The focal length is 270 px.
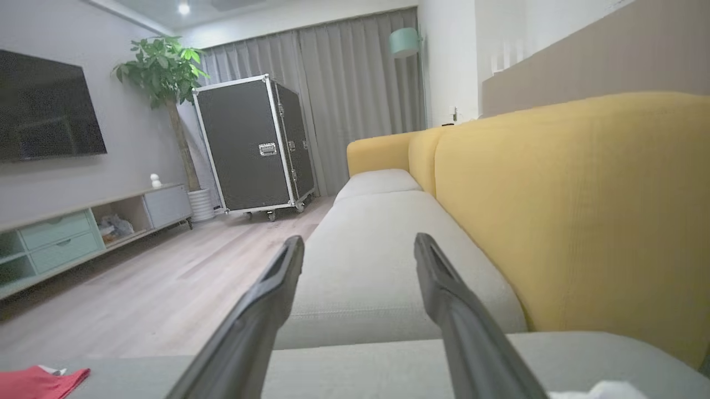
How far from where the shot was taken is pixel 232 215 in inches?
127.31

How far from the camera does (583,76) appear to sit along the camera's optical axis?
0.761 metres

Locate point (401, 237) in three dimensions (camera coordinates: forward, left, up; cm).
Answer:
(81.8, -13.9, -4.8)

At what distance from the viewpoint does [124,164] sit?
97.47 inches

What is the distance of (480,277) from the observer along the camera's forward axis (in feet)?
1.934

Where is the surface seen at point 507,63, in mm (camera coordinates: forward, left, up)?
(1451, -821, 856)

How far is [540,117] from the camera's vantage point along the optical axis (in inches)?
21.77

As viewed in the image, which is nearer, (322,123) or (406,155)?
(406,155)

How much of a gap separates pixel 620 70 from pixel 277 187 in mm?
2382

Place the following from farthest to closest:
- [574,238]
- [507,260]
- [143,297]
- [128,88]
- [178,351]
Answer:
1. [128,88]
2. [143,297]
3. [178,351]
4. [507,260]
5. [574,238]

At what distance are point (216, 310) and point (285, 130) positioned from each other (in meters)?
1.812

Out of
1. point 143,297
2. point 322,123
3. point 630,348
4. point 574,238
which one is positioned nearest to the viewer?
point 630,348

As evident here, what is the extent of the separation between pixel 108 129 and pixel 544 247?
3.251m

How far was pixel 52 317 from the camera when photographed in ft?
4.520

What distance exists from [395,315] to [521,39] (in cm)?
167.4

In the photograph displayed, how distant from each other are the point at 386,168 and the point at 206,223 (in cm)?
205.5

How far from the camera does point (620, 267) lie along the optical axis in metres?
0.421

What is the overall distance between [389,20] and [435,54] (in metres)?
1.084

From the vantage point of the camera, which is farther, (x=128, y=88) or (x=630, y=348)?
(x=128, y=88)

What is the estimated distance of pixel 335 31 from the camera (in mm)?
3169

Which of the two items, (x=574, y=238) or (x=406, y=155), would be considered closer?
(x=574, y=238)

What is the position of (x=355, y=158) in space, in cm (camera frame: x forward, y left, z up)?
(269.9, 0.0, 62.6)

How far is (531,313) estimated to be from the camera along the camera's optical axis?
0.539m
